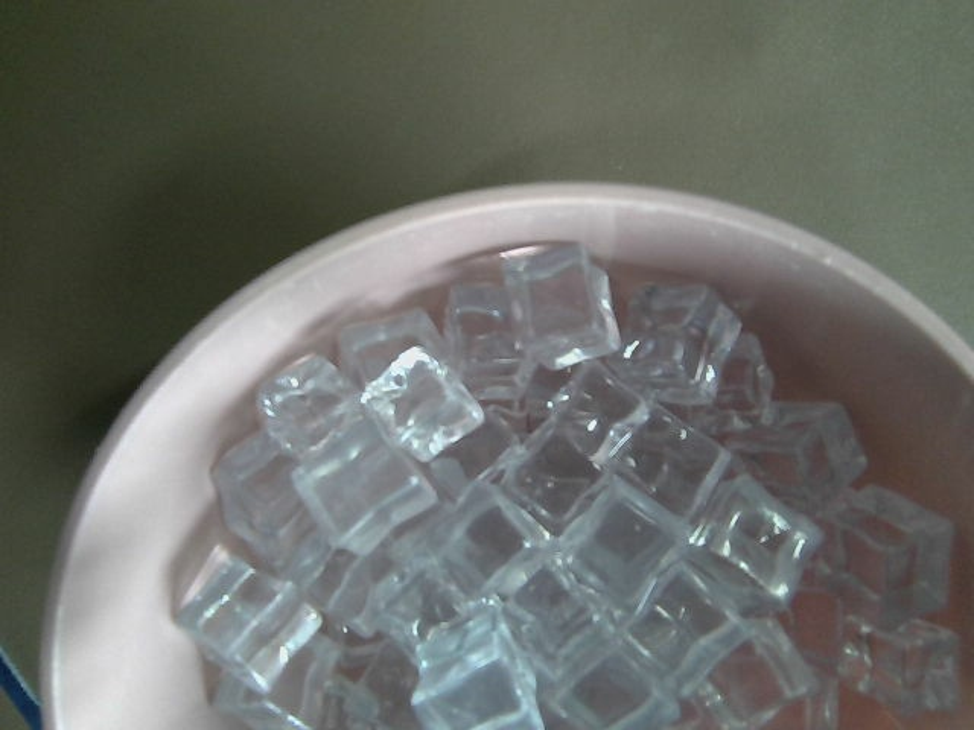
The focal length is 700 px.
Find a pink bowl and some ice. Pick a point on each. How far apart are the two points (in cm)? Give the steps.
Pink bowl: at (846, 338), depth ~ 14.6 cm
Ice: at (559, 292), depth ~ 16.0 cm
Difference across the image ~ 5.9 cm
Depth difference = 16.0 - 14.6 = 1.4 cm
Distance = sqrt(difference across the image**2 + depth difference**2) = sqrt(5.9**2 + 1.4**2) = 6.1 cm
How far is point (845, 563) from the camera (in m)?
0.17
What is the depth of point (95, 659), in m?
0.15
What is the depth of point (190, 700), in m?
0.17
